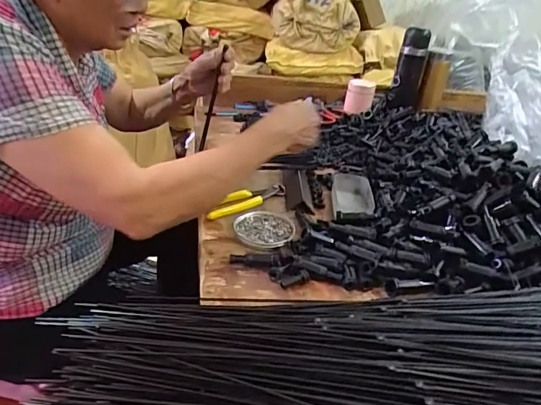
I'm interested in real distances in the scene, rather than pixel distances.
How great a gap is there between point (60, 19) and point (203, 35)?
66.43 inches

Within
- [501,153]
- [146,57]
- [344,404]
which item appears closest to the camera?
[344,404]

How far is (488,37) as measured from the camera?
2.15 metres

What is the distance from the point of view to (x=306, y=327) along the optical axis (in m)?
0.47

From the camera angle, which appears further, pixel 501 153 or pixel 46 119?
pixel 501 153

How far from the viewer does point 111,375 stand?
0.41 meters

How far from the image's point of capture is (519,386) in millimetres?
413

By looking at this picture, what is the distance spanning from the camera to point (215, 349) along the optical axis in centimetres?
43.5

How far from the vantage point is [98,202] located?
544 mm

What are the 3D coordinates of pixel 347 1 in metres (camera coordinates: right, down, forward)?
(0.330, -0.864, 1.945)

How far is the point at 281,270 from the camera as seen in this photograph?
0.60m

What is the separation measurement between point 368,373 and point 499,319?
17.0cm

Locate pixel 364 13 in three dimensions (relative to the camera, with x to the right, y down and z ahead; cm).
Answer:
(42.1, -85.3, 205.5)

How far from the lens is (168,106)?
91.1cm

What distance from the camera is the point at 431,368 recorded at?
1.382ft

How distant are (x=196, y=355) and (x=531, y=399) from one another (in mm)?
300

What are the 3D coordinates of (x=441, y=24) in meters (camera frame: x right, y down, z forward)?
(0.896, -0.936, 2.415)

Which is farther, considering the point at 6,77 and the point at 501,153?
the point at 501,153

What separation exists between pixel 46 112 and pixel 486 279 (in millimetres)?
600

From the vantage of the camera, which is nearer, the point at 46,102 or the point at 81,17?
the point at 46,102

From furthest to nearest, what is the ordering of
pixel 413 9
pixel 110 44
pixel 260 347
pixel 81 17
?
1. pixel 413 9
2. pixel 110 44
3. pixel 81 17
4. pixel 260 347

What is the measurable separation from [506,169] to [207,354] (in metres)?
0.57

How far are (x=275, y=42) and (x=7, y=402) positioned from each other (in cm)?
198.9
